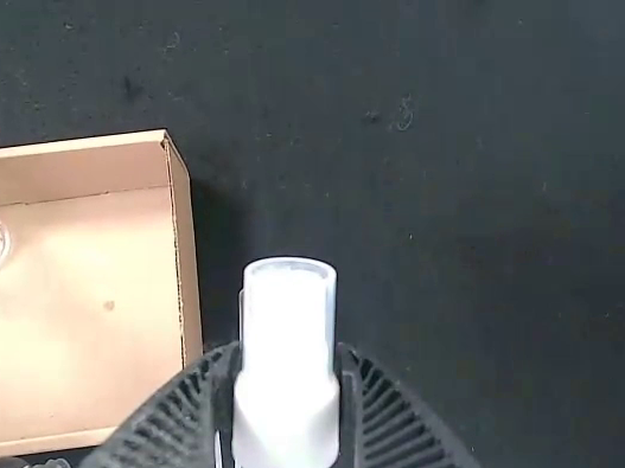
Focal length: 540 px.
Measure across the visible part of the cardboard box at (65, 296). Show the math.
True size: about 15.1 cm
Edges: (54, 144), (76, 445)
Apparent size = sqrt((76 - 54)^2 + (445 - 144)^2) = 302 px
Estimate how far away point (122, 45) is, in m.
0.35
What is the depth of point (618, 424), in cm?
28.2
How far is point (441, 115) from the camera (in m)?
0.33
